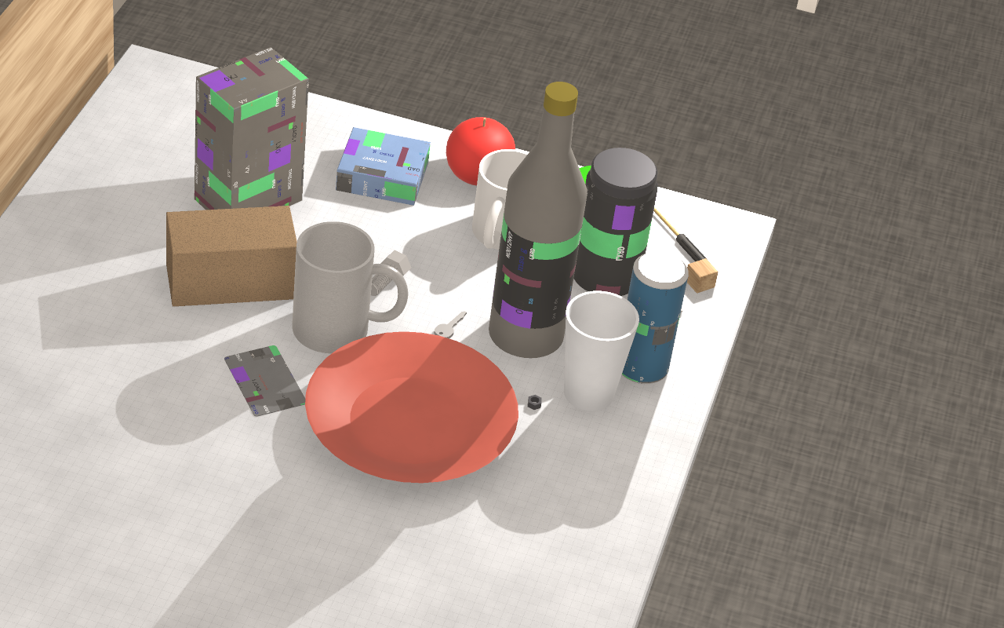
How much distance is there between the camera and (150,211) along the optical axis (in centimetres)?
238.9

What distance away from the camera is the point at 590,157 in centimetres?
353.0

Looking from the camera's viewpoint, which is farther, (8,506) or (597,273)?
(597,273)

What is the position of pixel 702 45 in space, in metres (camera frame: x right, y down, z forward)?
(0.328, -0.438, 3.777)

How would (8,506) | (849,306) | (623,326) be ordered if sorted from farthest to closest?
(849,306) → (623,326) → (8,506)

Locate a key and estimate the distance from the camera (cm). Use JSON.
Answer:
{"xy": [449, 327], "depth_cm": 229.9}

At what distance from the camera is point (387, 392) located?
7.291ft

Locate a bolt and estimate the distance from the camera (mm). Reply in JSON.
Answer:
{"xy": [394, 262], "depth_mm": 2333}

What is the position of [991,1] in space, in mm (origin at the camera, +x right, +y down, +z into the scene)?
(839, -535, 3959)

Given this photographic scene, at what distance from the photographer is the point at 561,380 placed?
7.430 feet

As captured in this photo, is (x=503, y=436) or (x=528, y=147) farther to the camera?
(x=528, y=147)

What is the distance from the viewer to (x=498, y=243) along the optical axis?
2.395 m

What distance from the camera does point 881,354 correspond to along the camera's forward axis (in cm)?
326.5

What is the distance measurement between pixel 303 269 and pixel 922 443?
4.025ft

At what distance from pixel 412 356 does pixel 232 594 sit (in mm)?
340

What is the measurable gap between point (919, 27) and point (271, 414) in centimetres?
200.7

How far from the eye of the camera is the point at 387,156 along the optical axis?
244.7 cm

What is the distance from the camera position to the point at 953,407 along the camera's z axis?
3199 millimetres

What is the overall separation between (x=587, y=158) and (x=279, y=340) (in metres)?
1.335
